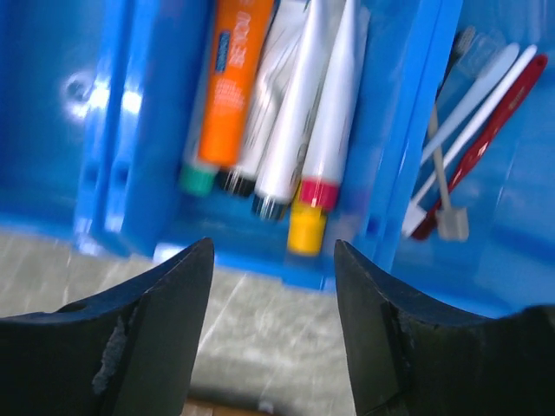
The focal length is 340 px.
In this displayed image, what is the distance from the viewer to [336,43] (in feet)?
0.78

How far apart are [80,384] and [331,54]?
239mm

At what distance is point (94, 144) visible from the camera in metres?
0.18

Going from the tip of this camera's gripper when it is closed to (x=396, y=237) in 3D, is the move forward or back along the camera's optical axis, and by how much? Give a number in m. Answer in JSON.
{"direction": "forward", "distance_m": 0.044}

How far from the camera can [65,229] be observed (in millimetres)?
242

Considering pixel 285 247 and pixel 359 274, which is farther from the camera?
pixel 285 247

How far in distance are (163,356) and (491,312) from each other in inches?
10.27

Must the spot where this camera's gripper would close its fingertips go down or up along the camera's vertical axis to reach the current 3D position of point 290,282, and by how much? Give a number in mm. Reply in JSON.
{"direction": "down", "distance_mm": 38}

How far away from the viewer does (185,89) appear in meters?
0.24

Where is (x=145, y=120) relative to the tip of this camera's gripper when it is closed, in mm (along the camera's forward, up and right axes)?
(34, 65, -70)

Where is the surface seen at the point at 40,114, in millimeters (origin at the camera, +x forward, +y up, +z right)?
(277, 75, -200)

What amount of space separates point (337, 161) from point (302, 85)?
0.06 metres

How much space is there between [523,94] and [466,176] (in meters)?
0.08

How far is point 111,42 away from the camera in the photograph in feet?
0.56

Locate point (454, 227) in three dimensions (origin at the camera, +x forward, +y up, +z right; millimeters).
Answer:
(279, -18, 141)

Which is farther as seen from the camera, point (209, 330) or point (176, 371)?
point (209, 330)

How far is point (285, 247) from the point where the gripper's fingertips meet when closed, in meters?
0.14

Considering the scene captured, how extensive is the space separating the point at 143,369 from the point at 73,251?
269 millimetres

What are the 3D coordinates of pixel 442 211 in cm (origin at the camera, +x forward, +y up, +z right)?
(28.5, -0.4, 13.3)

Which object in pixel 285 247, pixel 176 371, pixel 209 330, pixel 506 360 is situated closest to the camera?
pixel 506 360

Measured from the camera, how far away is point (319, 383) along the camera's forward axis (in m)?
0.33

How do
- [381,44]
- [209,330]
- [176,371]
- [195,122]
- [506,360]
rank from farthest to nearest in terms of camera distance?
[209,330] > [195,122] > [381,44] > [176,371] > [506,360]

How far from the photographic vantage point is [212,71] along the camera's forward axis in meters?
0.24

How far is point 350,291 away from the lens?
0.11 metres

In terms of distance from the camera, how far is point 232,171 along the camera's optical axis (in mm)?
261

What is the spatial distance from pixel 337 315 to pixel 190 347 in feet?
0.74

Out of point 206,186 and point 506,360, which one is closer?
point 506,360
